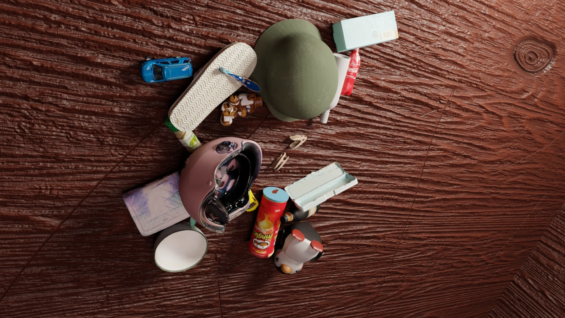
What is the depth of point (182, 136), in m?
0.995
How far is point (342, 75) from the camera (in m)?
1.118
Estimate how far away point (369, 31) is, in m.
1.058
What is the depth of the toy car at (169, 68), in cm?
92.1
